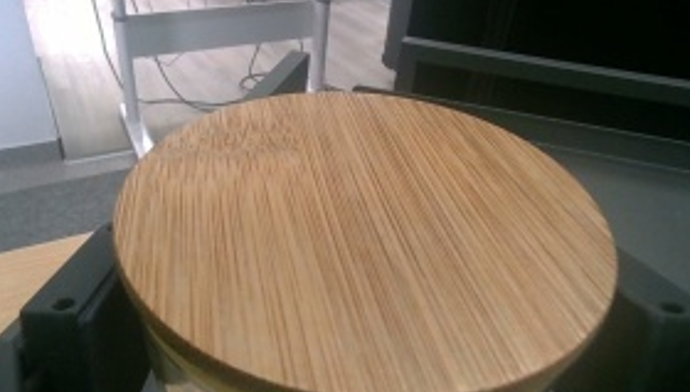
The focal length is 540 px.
Q: Need to know the nearer one: pixel column 595, row 316 or pixel column 193, row 104.
A: pixel column 595, row 316
Q: Please compute the straight-line distance between pixel column 65, row 57 and pixel column 97, row 107. (Unit: cm)
A: 58 centimeters
Q: Verify: pixel column 85, row 67 has smaller depth from the camera than pixel column 131, row 269.
A: no
Q: dist pixel column 156, row 60 to pixel column 85, row 67 (cm)?
A: 33 centimeters
Q: What is the depth value of pixel column 65, row 57 (cm)?
A: 241 centimeters
Q: Tell me the distance from the camera to pixel column 97, row 107. (Unit: cm)
A: 204 centimeters
Q: What distance is pixel column 156, row 60 from the camera at (cm)?
A: 235 centimeters
